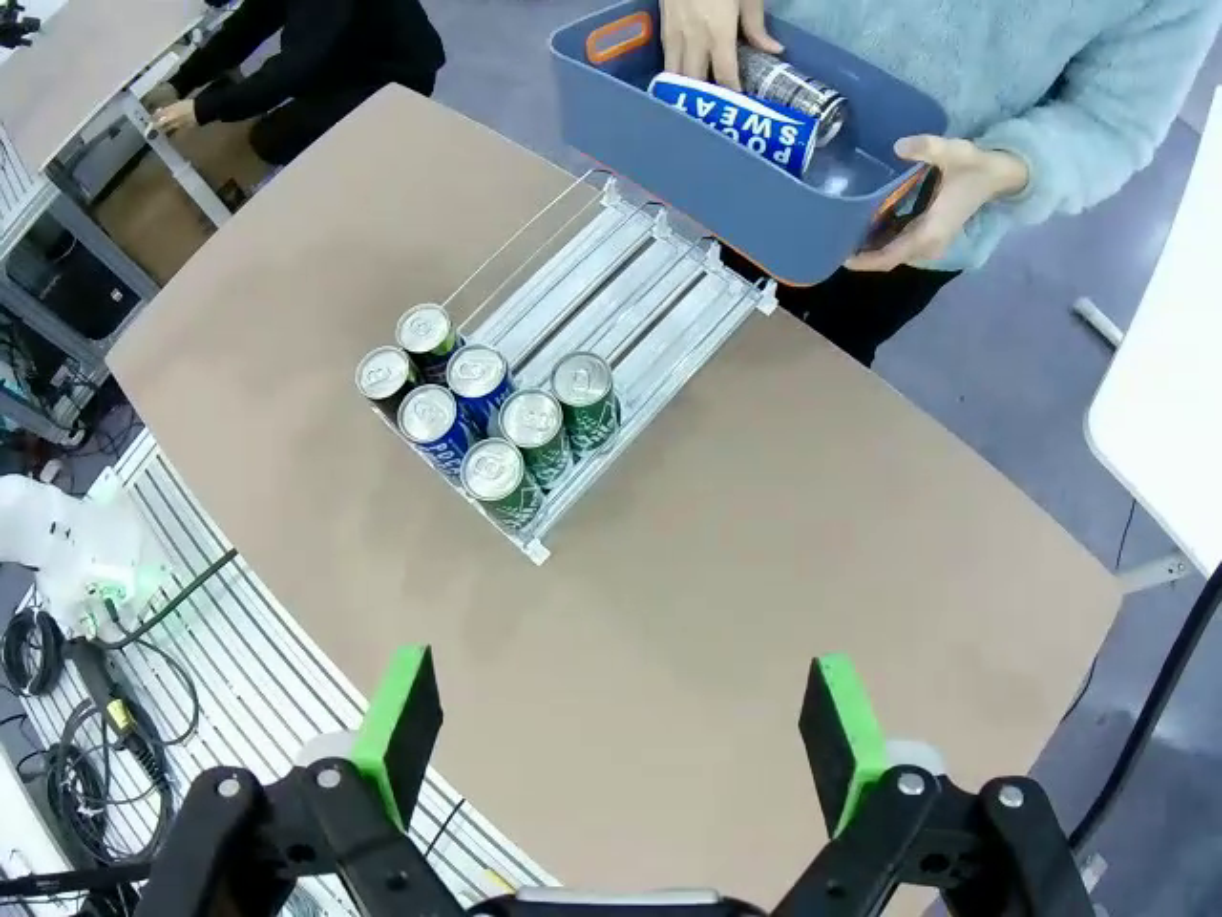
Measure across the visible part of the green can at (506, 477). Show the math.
Physical size ≈ 4.9 cm
Edges: (481, 503), (524, 460)
Size in the image = √((524 − 481)² + (503 − 460)²) = 61 px
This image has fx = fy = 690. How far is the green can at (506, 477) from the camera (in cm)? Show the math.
Depth = focal length × physical size / size in the image = 690 × 4.9 / 61 = 55.4 cm
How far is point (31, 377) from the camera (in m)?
1.57
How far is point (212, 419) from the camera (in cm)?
73.5
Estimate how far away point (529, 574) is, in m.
0.66
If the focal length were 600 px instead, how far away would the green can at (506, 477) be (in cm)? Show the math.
Depth = focal length × physical size / size in the image = 600 × 4.9 / 61 = 48.2 cm
